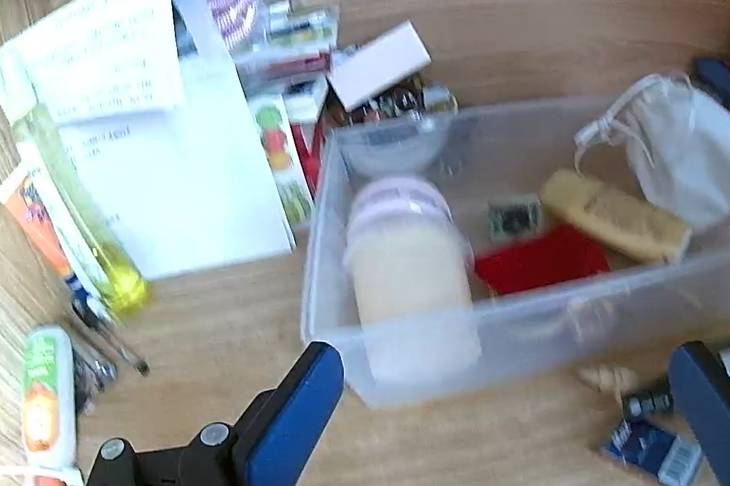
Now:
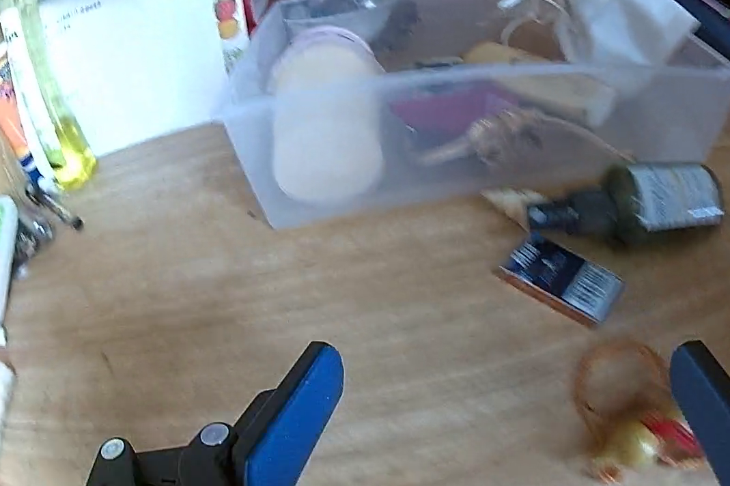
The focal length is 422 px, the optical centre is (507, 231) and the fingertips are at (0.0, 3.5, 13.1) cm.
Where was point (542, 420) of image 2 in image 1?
out of view
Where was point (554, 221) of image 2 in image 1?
[649, 410]
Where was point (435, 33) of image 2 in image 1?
[503, 154]
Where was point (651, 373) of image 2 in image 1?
out of view
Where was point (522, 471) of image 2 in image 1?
out of view
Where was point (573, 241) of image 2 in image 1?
[665, 421]
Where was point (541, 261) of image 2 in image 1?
[636, 441]
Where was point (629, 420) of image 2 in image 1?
out of view
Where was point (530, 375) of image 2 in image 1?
out of view
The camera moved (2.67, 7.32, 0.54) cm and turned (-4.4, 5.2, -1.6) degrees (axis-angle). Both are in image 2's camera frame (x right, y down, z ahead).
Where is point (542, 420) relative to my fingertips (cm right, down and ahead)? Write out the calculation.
Same point in image 1: out of view, so can't triangulate
Depth by eye ~ 14.0 cm
Right of the camera ~ 1.3 cm
Down from the camera ~ 6.7 cm
Offset = (right, down, depth) - fingertips = (1.3, 6.7, 14.0) - (0.0, 3.5, 13.1) = (1.3, 3.2, 0.9) cm
Is that point where the fingertips would close? no
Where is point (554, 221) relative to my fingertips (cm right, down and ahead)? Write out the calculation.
Same point in image 1: (649, 410)
Lens distortion: too large to triangulate
Depth by eye ~ 17.7 cm
Right of the camera = (x - centre x) * depth / focal length = (554 - 507) * 17.7 / 422 = 2.0 cm
Down from the camera = (y - centre y) * depth / focal length = (221 - 231) * 17.7 / 422 = -0.4 cm
Offset = (right, down, depth) - fingertips = (2.0, -0.4, 17.7) - (0.0, 3.5, 13.1) = (2.0, -3.9, 4.6) cm
Is that point where the fingertips would close? no
